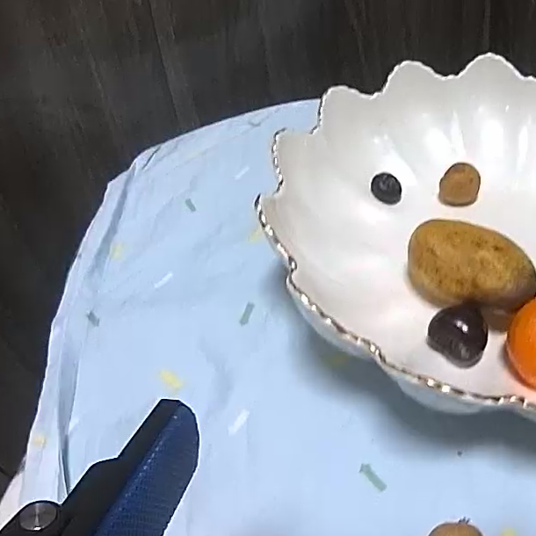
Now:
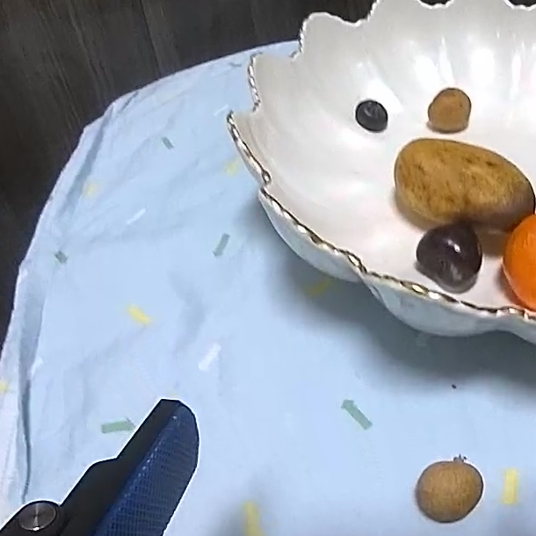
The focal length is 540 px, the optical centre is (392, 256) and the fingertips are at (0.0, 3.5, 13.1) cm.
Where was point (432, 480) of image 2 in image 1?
out of view
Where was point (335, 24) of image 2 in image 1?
[352, 97]
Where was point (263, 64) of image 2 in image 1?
[285, 144]
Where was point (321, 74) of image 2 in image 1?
[339, 148]
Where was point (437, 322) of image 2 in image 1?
[445, 404]
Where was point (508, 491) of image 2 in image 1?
out of view
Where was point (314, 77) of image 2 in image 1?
[332, 152]
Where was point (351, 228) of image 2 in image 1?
[367, 303]
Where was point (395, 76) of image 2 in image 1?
[409, 148]
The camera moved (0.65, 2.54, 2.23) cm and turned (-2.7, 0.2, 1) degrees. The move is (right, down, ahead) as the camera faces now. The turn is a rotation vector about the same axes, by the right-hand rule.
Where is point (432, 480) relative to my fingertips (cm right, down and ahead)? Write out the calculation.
Same point in image 1: out of view, so can't triangulate
Depth ~ 17.3 cm
Right of the camera ~ 1.4 cm
Down from the camera ~ 7.7 cm
From the fingertips = (right, down, depth) - fingertips = (1.4, 7.7, 17.3) - (0.0, 3.5, 13.1) = (1.4, 4.2, 4.2) cm
Would closing now pinch that exact spot? no
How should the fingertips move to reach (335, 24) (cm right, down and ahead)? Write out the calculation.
Same point in image 1: (352, 97)
Lens distortion: too large to triangulate
Depth ~ 31.6 cm
Right of the camera ~ -3.6 cm
Down from the camera ~ -14.6 cm
From the fingertips = (right, down, depth) - fingertips = (-3.6, -14.6, 31.6) - (0.0, 3.5, 13.1) = (-3.6, -18.1, 18.5) cm
Would closing now pinch that exact spot? no
